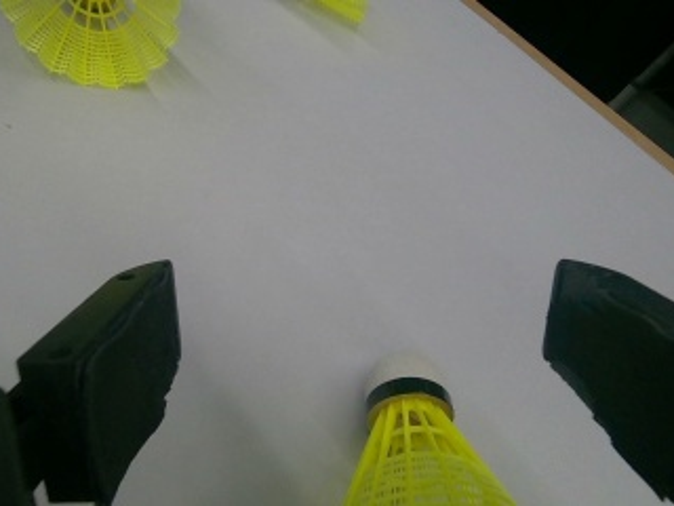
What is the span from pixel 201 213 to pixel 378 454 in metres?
0.109

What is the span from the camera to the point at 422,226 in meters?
0.223

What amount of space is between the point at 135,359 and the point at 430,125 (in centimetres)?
24.6

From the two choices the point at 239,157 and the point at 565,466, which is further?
the point at 239,157

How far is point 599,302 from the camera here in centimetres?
8.3

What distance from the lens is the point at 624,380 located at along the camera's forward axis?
7.7 cm

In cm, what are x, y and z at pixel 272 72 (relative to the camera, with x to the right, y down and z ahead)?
(-3.6, -10.0, 25.1)

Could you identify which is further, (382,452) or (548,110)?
(548,110)

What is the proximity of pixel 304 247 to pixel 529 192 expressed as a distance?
162 mm

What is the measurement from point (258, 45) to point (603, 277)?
23.5cm

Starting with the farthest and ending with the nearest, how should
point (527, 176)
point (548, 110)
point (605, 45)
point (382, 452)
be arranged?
1. point (605, 45)
2. point (548, 110)
3. point (527, 176)
4. point (382, 452)

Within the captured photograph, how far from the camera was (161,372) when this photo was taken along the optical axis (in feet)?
0.278

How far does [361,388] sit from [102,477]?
107 millimetres

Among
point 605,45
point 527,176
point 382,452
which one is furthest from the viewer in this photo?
point 605,45

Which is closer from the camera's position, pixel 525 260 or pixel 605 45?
pixel 525 260

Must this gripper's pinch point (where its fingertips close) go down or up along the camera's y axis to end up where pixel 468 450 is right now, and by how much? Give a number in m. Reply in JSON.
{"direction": "down", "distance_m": 0.043}

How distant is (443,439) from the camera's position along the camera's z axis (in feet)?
0.406

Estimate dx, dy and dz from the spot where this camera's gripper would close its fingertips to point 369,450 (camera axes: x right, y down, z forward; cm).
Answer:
(0.4, 4.6, 1.3)

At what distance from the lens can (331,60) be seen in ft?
0.931

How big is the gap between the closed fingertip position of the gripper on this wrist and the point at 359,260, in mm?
82

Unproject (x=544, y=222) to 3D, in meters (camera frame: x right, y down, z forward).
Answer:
(0.119, -0.018, 0.267)

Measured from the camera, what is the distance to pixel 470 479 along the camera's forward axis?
0.358ft

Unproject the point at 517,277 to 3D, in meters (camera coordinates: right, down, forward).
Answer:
(0.088, 0.012, 0.227)

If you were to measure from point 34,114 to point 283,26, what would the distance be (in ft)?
0.543

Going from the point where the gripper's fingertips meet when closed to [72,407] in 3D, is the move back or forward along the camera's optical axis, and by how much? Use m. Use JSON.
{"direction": "back", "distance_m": 0.054}

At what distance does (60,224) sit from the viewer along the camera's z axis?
0.496 ft

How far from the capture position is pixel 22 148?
163 mm
